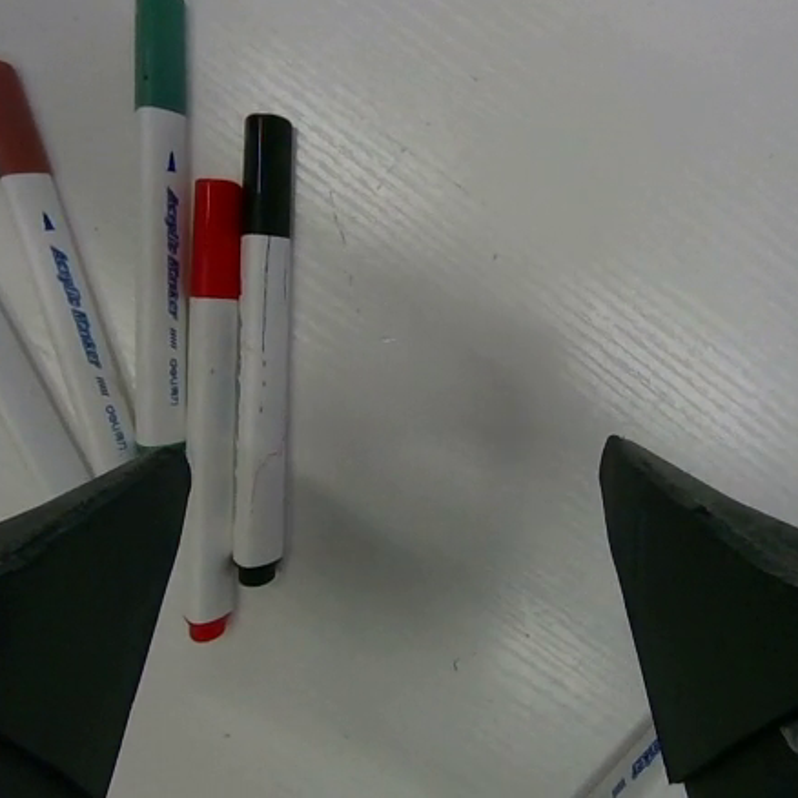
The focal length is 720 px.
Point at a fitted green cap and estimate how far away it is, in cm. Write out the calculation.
Pixel: (161, 48)
Edge pixels: (135, 50), (186, 50)
Apparent span = 186 − 135 = 51 px
Physical span ≈ 1.2 cm
Depth = focal length × physical span ÷ apparent span = 720 × 1.2 ÷ 51 = 16.9 cm
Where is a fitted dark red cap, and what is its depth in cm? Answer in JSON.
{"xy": [6, 115], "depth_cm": 18.2}
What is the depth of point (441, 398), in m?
0.19
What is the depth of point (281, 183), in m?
0.18
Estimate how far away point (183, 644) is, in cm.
20.2
